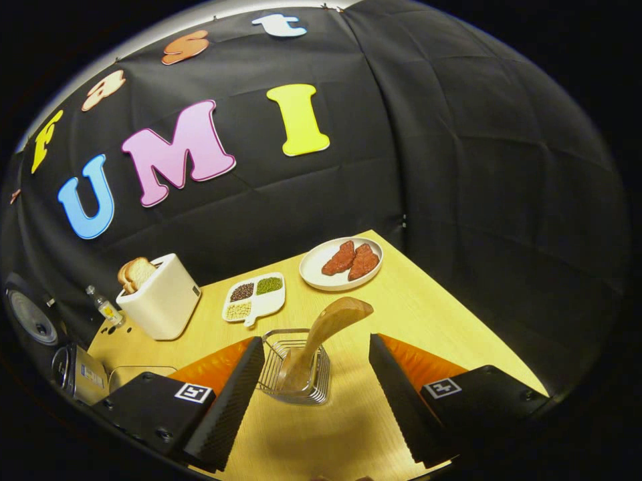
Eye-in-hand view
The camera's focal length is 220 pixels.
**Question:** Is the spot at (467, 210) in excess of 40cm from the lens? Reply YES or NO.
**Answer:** YES

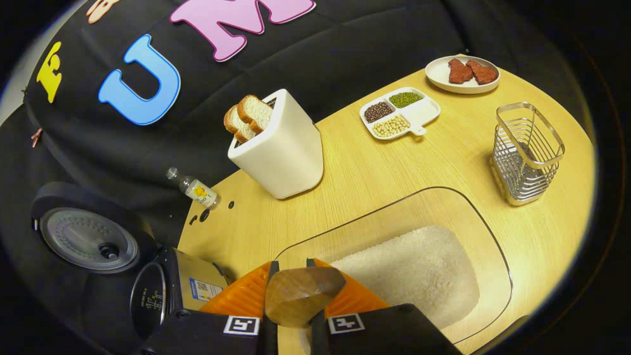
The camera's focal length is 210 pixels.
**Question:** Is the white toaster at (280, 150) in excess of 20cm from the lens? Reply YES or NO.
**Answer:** YES

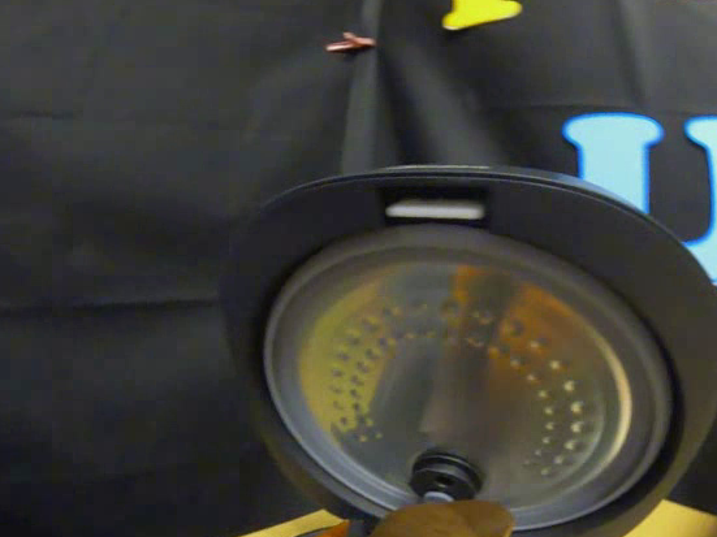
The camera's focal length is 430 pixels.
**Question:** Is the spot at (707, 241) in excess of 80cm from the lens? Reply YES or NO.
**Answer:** NO

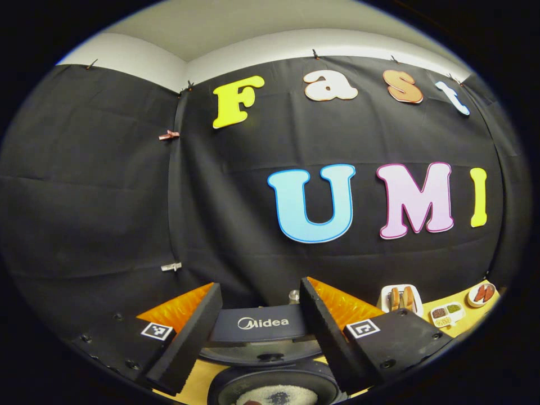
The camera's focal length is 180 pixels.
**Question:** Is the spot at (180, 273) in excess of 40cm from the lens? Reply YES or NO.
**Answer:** YES

